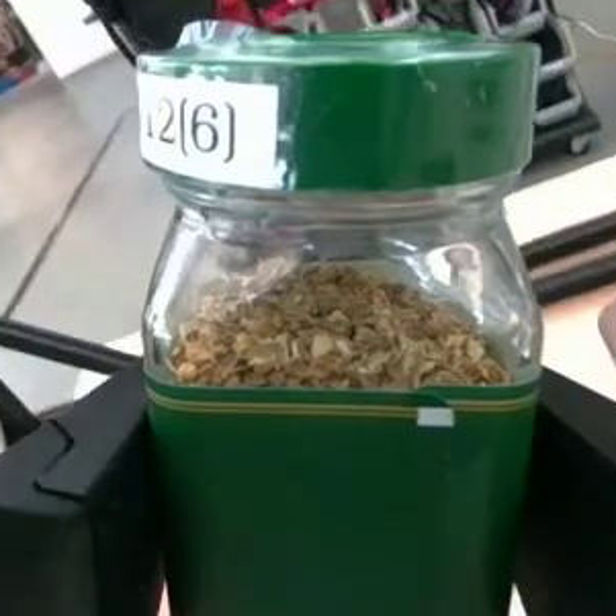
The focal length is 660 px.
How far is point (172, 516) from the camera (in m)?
0.08
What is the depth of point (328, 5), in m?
2.09
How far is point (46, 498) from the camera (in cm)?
5.8
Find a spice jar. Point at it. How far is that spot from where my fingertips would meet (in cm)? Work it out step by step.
Where the fingertips would meet: pixel (321, 365), depth ≈ 10.9 cm
Spice jar: pixel (340, 308), depth ≈ 6.6 cm
Forward = object depth - fingertip depth = 6.6 - 10.9 = -4.3 cm
Right of the fingertips ≈ -0.2 cm
Down from the fingertips ≈ -1.3 cm
Straight-line distance = √(forward² + right² + down²) = √((-4.3)² + (-0.2)² + (-1.3)²) = 4.5 cm
